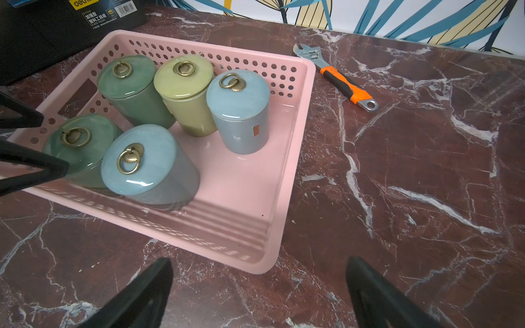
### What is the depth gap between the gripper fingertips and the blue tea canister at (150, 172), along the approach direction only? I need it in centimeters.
Roughly 9.9 cm

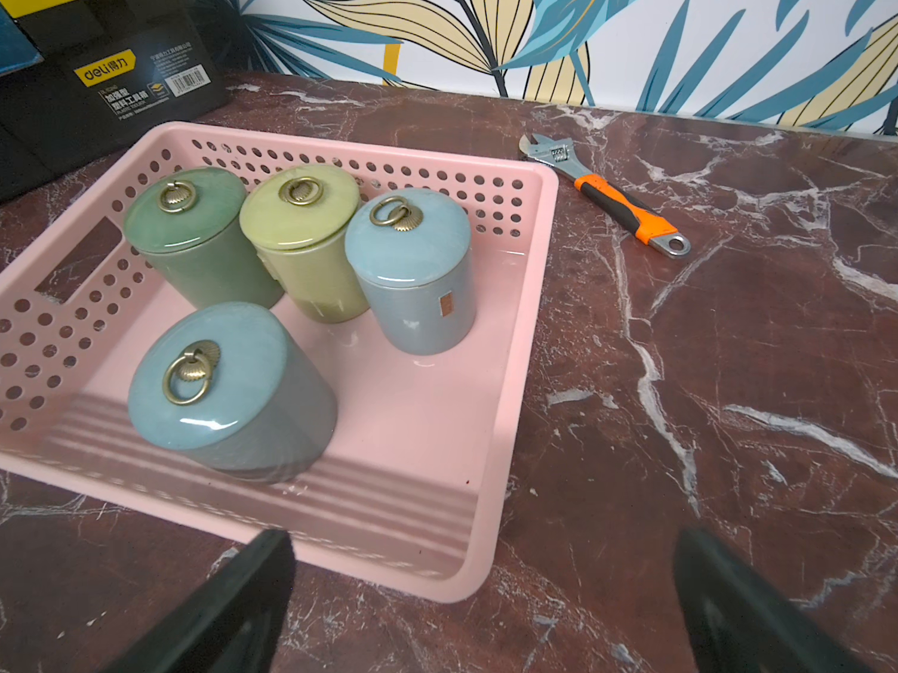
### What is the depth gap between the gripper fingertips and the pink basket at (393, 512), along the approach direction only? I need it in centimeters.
Roughly 11.2 cm

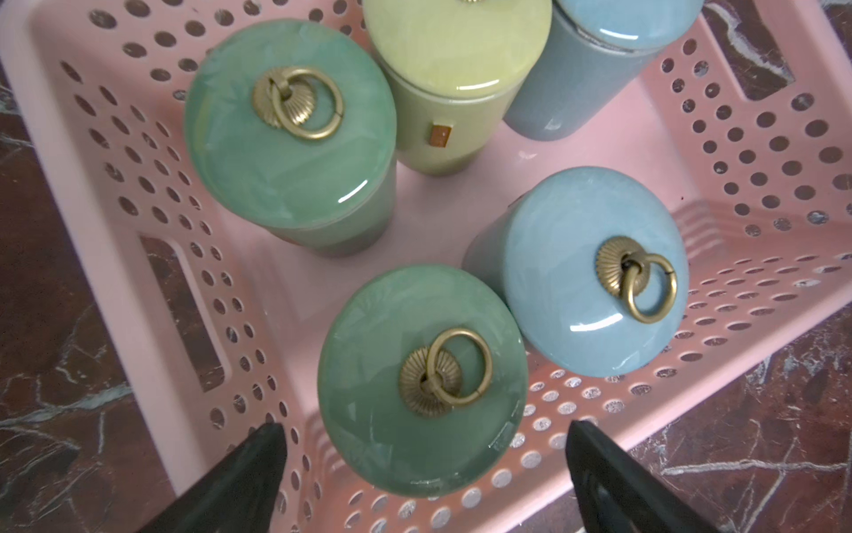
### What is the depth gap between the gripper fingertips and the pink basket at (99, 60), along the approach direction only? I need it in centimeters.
Roughly 10.0 cm

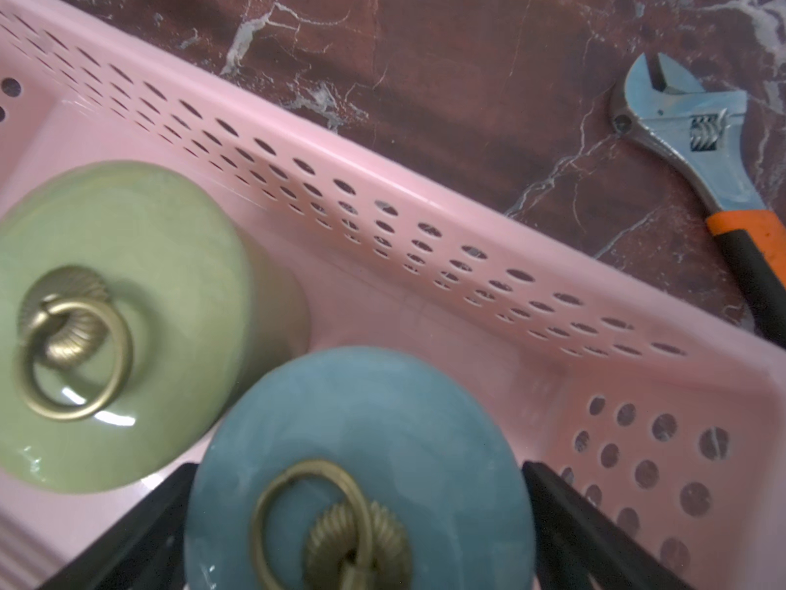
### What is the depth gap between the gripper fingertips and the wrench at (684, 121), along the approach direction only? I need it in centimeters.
Roughly 11.6 cm

